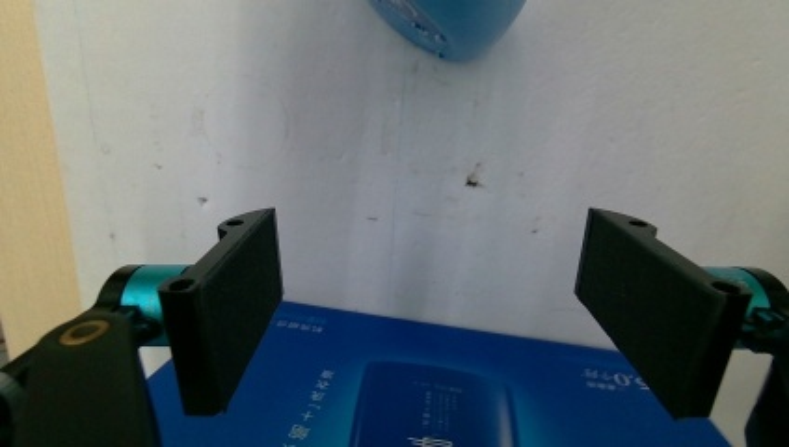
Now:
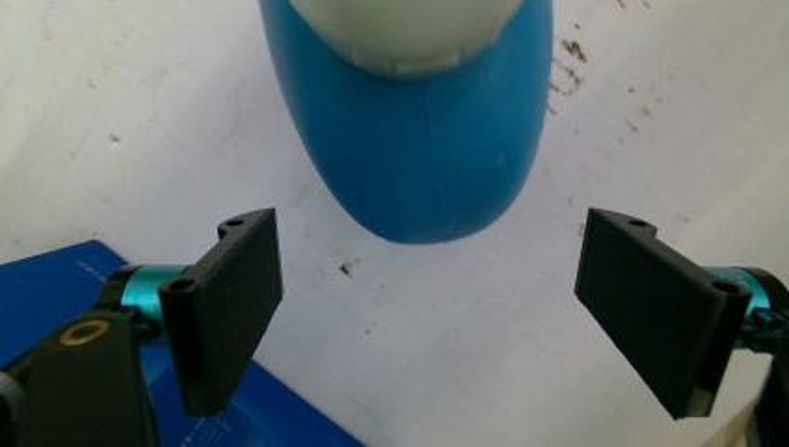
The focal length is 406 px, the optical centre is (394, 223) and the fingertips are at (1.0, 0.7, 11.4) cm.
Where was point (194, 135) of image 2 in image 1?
[259, 150]
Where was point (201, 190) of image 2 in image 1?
[297, 196]
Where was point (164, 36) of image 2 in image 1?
[181, 81]
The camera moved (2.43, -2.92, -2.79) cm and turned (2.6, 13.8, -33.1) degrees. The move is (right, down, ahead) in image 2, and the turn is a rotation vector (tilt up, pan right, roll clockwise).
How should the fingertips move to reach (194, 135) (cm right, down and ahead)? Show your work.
Match in image 1: (259, 150)
Lens distortion: small
With the camera's turn undone = (259, 150) rotated by (-2.6, -13.8, 33.1) degrees = (212, 65)
Shift in y = 65 - 135 = -70 px
Pixels from centre = 65 - 223 = -158 px
Depth = (focal length * move down - pixels from centre * move ahead) / shift = (406 * (-2.92) - (-158) * (-2.79)) / (-70) = (-1185.52 - 440.82) / (-70) = -1626.34 / (-70) = 23.2 cm
Right of the camera = (x - centre x) * depth / focal length = (194 - 394) * 23.2 / 406 = -11.4 cm
Down from the camera = (y - centre y) * depth / focal length = (135 - 223) * 23.2 / 406 = -5.0 cm
Offset = (right, down, depth) - fingertips = (-11.4, -5.0, 23.2) - (1.0, 0.7, 11.4) = (-12.4, -5.7, 11.8) cm
If I closed now, would that point be between the fingertips? no
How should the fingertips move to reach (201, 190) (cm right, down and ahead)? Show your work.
Match in image 1: (297, 196)
Lens distortion: small
With the camera's turn undone = (297, 196) rotated by (-2.6, -13.8, 33.1) degrees = (221, 131)
Shift in y = 131 - 190 = -59 px
Pixels from centre = 131 - 223 = -92 px
Depth = (focal length * move down - pixels from centre * move ahead) / shift = (406 * (-2.92) - (-92) * (-2.79)) / (-59) = (-1185.52 - 256.68) / (-59) = -1442.2 / (-59) = 24.4 cm
Right of the camera = (x - centre x) * depth / focal length = (201 - 394) * 24.4 / 406 = -11.6 cm
Down from the camera = (y - centre y) * depth / focal length = (190 - 223) * 24.4 / 406 = -2.0 cm
Offset = (right, down, depth) - fingertips = (-11.6, -2.0, 24.4) - (1.0, 0.7, 11.4) = (-12.6, -2.7, 13.0) cm
If I closed now, would that point be between the fingertips? no
